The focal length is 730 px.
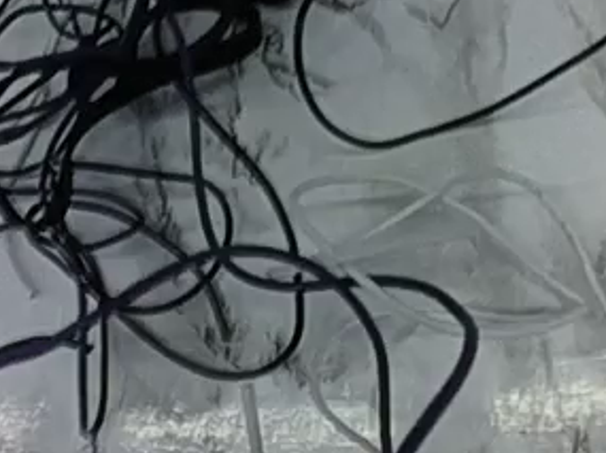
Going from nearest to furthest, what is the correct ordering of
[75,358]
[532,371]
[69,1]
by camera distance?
[532,371]
[75,358]
[69,1]

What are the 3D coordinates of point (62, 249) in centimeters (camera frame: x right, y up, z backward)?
(-6.7, -0.8, -20.0)

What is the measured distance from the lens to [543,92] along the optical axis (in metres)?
0.184

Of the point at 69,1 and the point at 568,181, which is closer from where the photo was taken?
the point at 568,181

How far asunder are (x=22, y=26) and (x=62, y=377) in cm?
11.2

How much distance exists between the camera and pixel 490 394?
0.173 meters

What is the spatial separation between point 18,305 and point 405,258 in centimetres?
11.1

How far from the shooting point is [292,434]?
180 mm

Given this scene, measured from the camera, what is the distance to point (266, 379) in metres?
0.184

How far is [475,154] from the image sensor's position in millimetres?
185

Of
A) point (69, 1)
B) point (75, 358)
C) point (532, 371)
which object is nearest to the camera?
point (532, 371)

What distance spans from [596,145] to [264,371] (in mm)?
103

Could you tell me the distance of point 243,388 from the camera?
0.607 ft

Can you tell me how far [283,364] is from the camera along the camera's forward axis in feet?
0.604

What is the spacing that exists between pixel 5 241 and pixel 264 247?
0.080 metres

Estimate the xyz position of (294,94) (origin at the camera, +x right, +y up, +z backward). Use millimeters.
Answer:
(-2, 36, -198)

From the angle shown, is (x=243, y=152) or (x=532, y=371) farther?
(x=243, y=152)

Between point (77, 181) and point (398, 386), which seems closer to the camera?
point (398, 386)

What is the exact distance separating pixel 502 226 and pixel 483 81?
39 mm

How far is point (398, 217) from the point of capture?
18.6cm

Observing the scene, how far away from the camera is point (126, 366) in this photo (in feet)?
0.630

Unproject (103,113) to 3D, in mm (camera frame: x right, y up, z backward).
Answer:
(-53, 29, -188)

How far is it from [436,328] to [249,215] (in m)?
0.057
